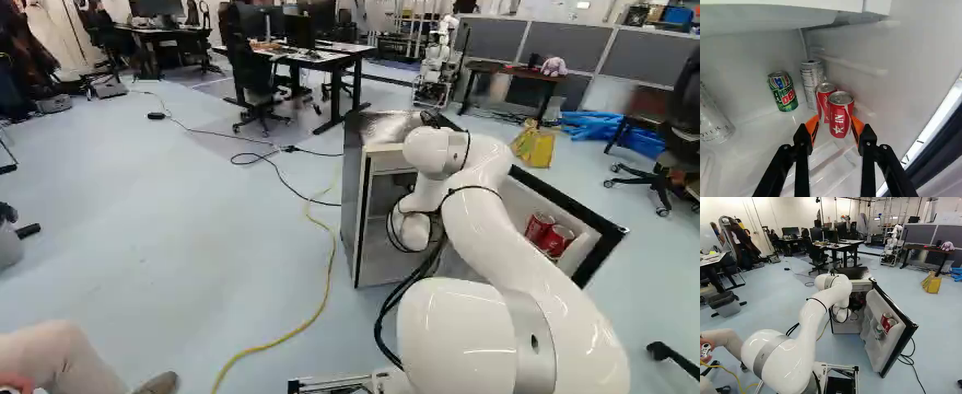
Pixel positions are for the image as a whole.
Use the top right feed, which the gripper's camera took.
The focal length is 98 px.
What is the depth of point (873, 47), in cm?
15.1
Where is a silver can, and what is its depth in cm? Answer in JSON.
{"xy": [810, 86], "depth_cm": 27.1}
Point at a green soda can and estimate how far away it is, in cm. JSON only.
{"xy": [784, 93], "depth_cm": 28.7}
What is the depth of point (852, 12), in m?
0.099
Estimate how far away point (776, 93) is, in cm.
28.1
